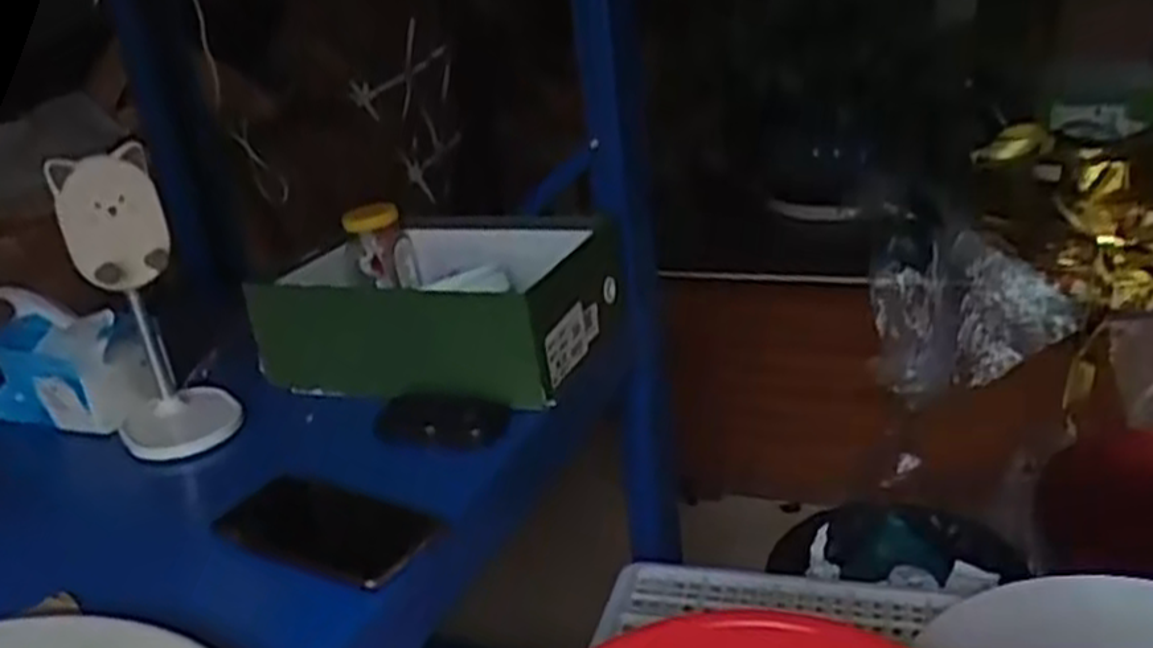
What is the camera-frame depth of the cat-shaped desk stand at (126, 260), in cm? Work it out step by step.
Opposite edges: (103, 153), (191, 457)
Physical size across the view ≈ 27.4 cm
Size in the image = √((191 − 103)² + (457 − 153)²) = 316 px
Focal length ≈ 1000 px
Distance from the camera = focal length × physical size ÷ size in the image = 1000 × 27.4 ÷ 316 = 86.7 cm
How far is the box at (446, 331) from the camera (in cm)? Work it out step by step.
Opposite edges: (247, 308), (623, 308)
Physical size across the view ≈ 37.7 cm
Size in the image = 623 − 247 = 376 px
Distance from the camera = focal length × physical size ÷ size in the image = 1000 × 37.7 ÷ 376 = 100.3 cm
